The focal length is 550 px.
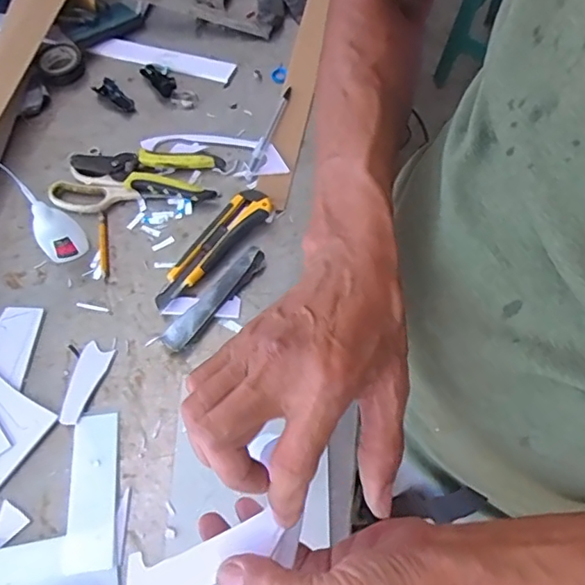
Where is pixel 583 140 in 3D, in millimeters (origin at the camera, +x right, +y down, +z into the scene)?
(126, -66, 240)

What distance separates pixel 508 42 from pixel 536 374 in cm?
15.8

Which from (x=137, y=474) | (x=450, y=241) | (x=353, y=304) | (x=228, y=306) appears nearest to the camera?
(x=353, y=304)

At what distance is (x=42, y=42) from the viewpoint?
28.10 inches

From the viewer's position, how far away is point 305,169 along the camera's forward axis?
2.089 ft

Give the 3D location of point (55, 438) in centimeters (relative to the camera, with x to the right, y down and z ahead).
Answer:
(-21.9, 13.4, 50.9)

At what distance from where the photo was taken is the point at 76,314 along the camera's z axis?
0.569 m

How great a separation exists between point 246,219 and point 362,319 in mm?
342

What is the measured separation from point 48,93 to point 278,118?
0.294m

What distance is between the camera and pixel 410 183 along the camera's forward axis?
38.9 cm

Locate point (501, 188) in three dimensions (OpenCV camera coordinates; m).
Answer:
(0.114, -0.057, 0.302)

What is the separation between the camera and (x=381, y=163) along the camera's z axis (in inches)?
12.97

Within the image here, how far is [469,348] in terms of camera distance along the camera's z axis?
0.303 metres

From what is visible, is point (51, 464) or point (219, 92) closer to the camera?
point (51, 464)

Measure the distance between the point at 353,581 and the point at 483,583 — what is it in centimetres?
6.4

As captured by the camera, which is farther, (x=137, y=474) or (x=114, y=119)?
(x=114, y=119)

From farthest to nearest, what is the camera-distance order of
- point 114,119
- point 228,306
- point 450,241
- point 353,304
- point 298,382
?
point 114,119 → point 228,306 → point 450,241 → point 353,304 → point 298,382

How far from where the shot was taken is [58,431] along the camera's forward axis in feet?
1.678

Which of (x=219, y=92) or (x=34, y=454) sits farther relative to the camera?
(x=219, y=92)

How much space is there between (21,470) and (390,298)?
395 millimetres

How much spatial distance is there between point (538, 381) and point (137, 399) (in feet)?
1.215

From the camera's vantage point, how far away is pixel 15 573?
44.9 centimetres

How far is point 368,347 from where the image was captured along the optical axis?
27.1cm
